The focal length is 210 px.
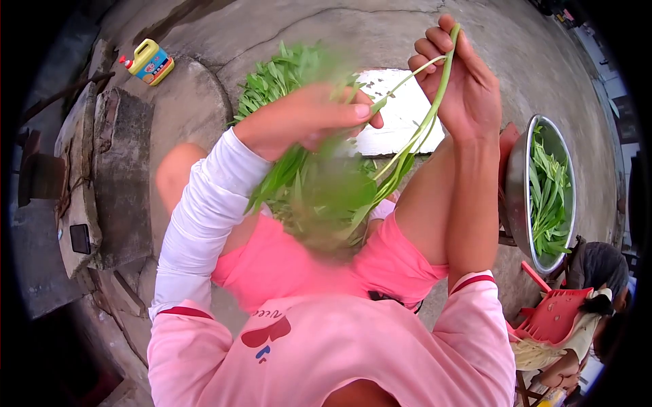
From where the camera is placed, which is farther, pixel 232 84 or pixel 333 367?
pixel 232 84

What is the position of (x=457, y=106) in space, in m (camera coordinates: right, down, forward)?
(0.129, -0.097, 0.158)

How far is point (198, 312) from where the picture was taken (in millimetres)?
173

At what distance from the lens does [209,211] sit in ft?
0.61

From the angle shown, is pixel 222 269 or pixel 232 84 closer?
pixel 222 269

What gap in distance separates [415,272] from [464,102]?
0.934ft

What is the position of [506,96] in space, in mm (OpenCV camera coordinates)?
(835, -506, 588)

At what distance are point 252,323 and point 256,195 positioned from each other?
0.611ft

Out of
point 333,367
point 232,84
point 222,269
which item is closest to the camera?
point 333,367

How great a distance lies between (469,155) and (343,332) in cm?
25.0

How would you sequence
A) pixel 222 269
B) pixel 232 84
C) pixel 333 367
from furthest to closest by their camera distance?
pixel 232 84
pixel 222 269
pixel 333 367

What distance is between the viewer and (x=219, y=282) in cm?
29.8

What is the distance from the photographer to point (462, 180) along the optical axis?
20.3 centimetres

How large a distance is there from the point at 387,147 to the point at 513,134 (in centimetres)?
40.0

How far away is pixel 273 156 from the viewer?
7.90 inches

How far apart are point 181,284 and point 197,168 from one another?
13.2cm

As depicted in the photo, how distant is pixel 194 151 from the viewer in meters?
0.25

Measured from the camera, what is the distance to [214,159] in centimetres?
17.3

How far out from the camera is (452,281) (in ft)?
0.89

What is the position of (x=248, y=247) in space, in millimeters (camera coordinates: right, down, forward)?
(-123, 68, 306)

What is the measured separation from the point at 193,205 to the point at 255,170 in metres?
0.08

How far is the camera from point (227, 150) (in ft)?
0.56
